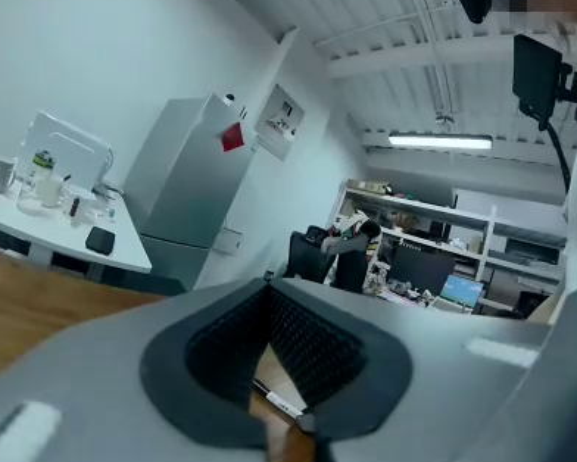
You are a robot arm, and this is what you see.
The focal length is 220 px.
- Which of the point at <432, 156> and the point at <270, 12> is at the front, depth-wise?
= point at <270, 12>
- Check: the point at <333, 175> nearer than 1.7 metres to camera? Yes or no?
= No
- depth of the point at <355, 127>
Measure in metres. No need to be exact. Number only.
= 3.2
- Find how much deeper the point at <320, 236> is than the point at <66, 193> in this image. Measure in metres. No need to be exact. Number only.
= 1.6
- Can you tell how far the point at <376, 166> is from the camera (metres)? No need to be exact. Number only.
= 3.7
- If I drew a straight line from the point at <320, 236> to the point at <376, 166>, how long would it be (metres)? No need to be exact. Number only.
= 2.3
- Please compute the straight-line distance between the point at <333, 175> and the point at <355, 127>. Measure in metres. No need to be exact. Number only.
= 1.0
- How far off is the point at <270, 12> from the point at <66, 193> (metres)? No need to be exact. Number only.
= 2.4
